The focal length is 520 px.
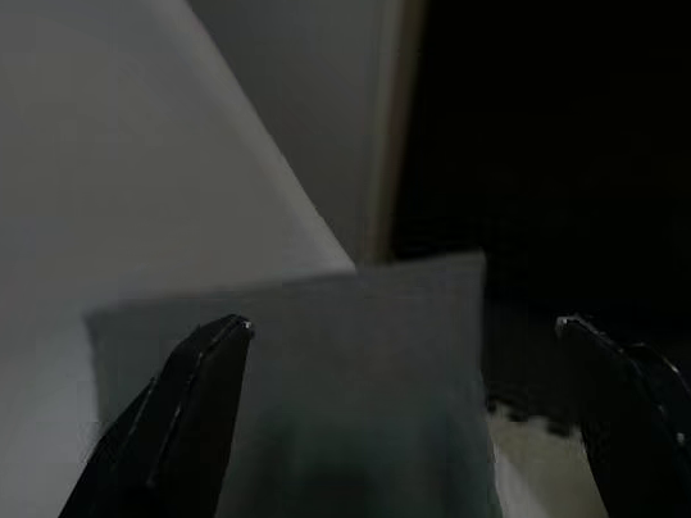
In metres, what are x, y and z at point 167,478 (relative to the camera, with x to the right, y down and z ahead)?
(-0.024, 0.029, 0.070)

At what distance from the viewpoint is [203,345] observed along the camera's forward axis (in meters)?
0.092

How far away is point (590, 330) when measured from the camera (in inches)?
3.99

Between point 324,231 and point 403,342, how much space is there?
0.123 metres

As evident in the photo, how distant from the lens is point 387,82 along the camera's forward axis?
569 mm

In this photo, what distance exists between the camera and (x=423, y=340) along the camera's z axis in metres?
0.307

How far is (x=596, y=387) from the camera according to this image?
0.304 ft

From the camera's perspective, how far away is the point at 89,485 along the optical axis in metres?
0.071

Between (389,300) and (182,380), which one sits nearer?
(182,380)

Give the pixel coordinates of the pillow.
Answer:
(340, 413)

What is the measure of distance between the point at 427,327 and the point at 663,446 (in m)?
0.241

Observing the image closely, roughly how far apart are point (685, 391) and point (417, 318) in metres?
0.238

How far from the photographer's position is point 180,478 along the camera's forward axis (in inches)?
2.90

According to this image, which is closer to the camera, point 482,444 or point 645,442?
point 645,442

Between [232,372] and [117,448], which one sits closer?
[117,448]

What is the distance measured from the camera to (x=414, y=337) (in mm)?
307

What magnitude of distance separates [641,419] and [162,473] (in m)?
0.070

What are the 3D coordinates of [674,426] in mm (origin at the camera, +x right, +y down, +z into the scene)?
(47, 24, 71)
